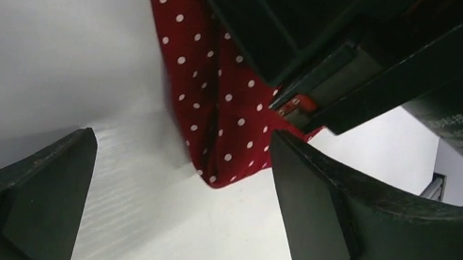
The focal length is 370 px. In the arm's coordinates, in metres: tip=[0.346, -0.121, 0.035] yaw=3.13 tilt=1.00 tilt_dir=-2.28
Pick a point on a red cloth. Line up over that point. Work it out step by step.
Red cloth: at (221, 99)
Spot straight below the gripper: (141, 124)
Gap right in the image ≈ 0.037 m
Gap up in the image ≈ 0.008 m
Image right, in the arm's axes = (cos(yaw), sin(yaw)) = (cos(3.13), sin(3.13)) = (-1.000, 0.012)
Image up, in the arm's axes = (-sin(yaw), cos(yaw)) = (-0.012, -1.000)
Move = gap right × image right + gap up × image up = 0.037 × (-1.000, 0.012) + 0.008 × (-0.012, -1.000) = (-0.037, -0.008) m
Target = tip + move = (0.346, -0.121) + (-0.037, -0.008) = (0.309, -0.129) m
Distance to move = √((-0.037)² + (-0.008)²) = 0.038 m
Lined up before the move (within 0.02 m)? 0.038 ≥ 0.02, so no
